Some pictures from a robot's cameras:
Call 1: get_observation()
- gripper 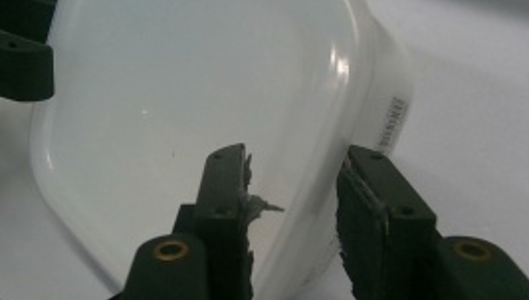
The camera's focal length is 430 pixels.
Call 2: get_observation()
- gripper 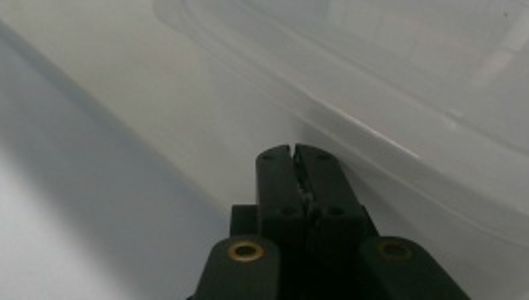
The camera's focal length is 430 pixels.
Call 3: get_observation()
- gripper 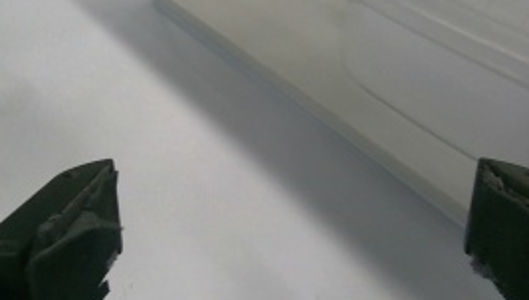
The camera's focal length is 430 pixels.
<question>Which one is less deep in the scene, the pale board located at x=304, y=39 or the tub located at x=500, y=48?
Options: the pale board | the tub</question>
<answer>the tub</answer>
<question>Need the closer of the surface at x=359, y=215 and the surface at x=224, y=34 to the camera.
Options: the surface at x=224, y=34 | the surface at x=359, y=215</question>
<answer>the surface at x=359, y=215</answer>
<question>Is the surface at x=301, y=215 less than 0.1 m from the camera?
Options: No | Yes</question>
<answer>No</answer>
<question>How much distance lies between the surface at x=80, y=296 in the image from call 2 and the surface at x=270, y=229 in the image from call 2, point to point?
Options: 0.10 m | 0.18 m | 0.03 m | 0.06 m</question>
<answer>0.10 m</answer>
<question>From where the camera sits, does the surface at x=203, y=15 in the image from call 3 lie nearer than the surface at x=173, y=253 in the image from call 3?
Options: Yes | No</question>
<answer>No</answer>
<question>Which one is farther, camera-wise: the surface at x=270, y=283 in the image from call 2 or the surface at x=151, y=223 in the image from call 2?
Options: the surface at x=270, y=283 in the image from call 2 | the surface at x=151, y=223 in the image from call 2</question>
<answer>the surface at x=151, y=223 in the image from call 2</answer>
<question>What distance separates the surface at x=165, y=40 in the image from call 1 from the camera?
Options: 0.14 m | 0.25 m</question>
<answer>0.14 m</answer>
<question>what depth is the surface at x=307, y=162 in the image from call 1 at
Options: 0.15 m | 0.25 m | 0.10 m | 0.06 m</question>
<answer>0.10 m</answer>
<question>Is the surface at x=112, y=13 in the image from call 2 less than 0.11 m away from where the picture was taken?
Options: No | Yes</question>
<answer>No</answer>
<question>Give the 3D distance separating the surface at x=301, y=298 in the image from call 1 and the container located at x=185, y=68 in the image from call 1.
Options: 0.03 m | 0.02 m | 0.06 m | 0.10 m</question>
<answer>0.10 m</answer>
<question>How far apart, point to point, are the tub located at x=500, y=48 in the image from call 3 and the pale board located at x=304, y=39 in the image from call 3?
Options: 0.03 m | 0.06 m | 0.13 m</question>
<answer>0.13 m</answer>
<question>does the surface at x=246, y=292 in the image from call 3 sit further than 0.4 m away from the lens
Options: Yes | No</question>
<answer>No</answer>
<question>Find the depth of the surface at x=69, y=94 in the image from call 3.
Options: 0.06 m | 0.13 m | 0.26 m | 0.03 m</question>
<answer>0.26 m</answer>
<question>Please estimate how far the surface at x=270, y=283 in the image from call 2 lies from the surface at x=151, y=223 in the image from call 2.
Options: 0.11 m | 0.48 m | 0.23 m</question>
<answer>0.11 m</answer>
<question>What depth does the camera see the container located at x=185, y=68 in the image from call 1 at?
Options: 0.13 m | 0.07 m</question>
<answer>0.13 m</answer>
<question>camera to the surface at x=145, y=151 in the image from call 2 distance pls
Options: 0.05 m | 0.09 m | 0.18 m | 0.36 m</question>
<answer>0.18 m</answer>
